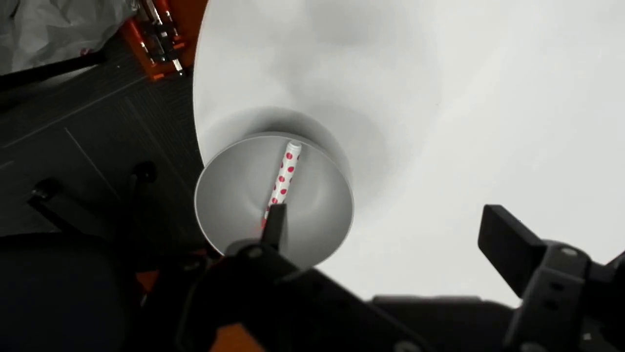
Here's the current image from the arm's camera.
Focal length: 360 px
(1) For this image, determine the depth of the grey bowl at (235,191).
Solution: 429 mm from the camera.
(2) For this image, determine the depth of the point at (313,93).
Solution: 397 mm from the camera.
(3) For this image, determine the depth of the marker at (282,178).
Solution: 420 mm from the camera.
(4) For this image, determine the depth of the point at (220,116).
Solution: 406 mm from the camera.
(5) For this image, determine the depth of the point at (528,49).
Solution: 377 mm from the camera.
